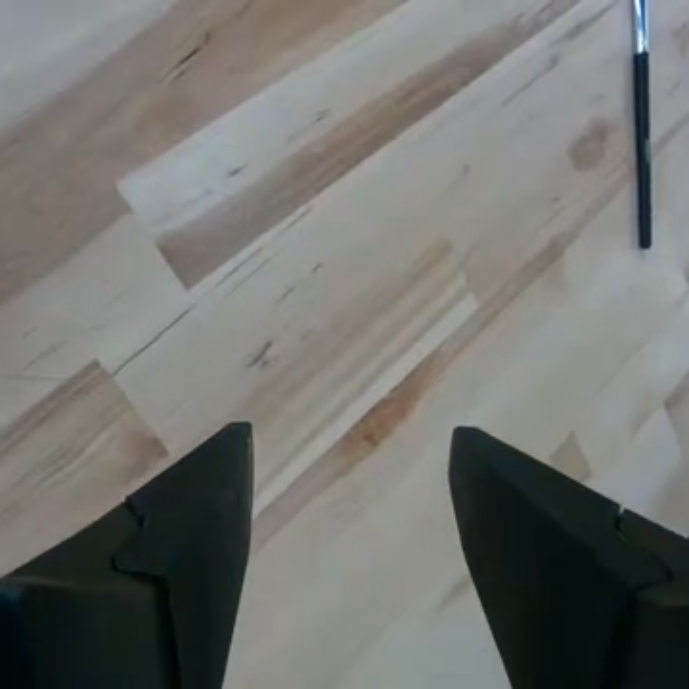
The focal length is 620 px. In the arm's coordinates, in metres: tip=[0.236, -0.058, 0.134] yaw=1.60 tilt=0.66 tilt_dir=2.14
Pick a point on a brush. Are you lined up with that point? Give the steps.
Brush: pixel (642, 123)
Going straight down, the gripper lands at: (122, 398)
Error right in the image ~ 0.280 m
Error up in the image ~ 0.136 m
Image right, in the arm's axes = (cos(yaw), sin(yaw)) = (cos(1.60), sin(1.60)) = (-0.029, 1.000)
Image up, in the arm's axes = (-sin(yaw), cos(yaw)) = (-1.000, -0.029)
Move = error right * image right + error up * image up = 0.280 * (-0.029, 1.000) + 0.136 * (-1.000, -0.029) = (-0.144, 0.276) m
Target = tip + move = (0.236, -0.058) + (-0.144, 0.276) = (0.092, 0.218) m
Length of the move = sqrt((-0.144)**2 + 0.276**2) = 0.311 m
Lined up (within 0.02 m)? 0.311 >= 0.02, so no
